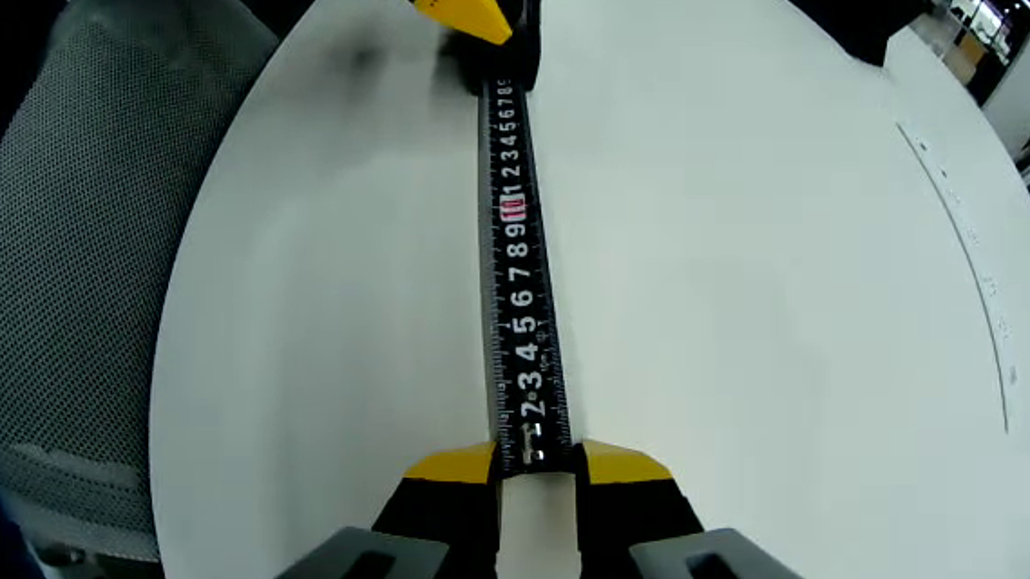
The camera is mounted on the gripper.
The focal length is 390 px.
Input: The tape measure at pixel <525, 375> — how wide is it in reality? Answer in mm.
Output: 22 millimetres
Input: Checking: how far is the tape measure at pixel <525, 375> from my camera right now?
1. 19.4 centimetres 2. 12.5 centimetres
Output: 2
